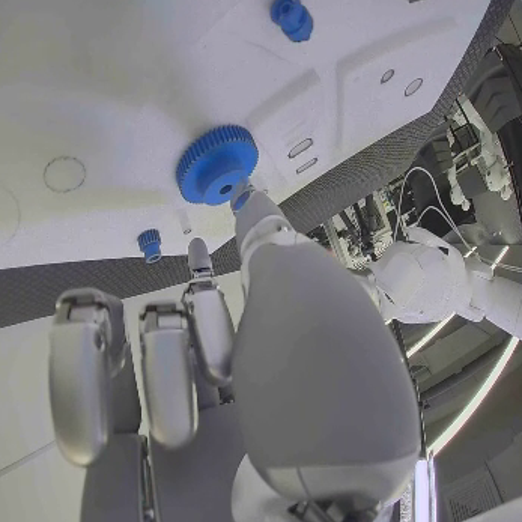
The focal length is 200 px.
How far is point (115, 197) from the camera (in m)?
0.12
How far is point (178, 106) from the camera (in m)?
0.09
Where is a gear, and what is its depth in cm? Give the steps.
Position in the image: (218, 166)
Opposite edges: (184, 198), (249, 133)
Apparent size = √((249 − 184)² + (198 − 133)²) = 92 px
Actual size ≈ 5.9 cm
Distance = focal length × actual size ÷ apparent size = 200 × 5.9 ÷ 92 = 12.8 cm
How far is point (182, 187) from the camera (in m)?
0.13
